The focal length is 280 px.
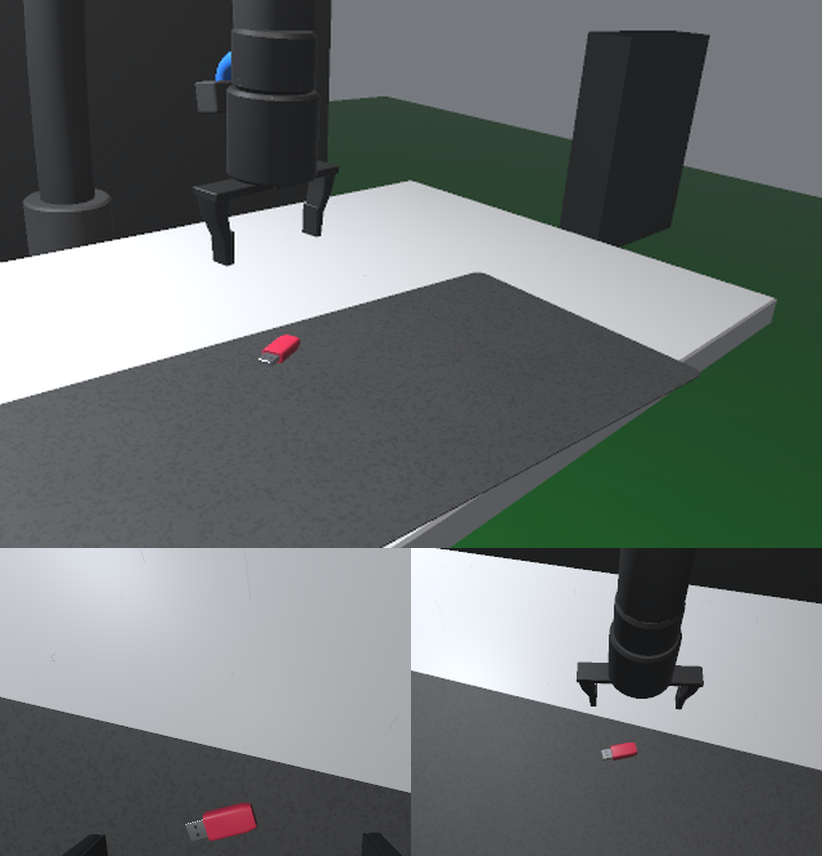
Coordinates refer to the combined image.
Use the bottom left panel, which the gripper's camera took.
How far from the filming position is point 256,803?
16.8 centimetres

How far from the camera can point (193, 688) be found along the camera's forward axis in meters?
0.17

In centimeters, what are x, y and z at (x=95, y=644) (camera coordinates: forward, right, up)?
(18.6, -6.1, 3.1)

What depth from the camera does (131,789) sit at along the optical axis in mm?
184

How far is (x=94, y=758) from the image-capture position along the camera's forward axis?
0.19 meters

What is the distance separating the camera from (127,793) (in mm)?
185

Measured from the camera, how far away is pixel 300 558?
0.16 metres

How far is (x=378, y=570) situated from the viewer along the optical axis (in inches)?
5.95

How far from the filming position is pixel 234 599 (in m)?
0.17

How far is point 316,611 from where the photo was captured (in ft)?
0.52
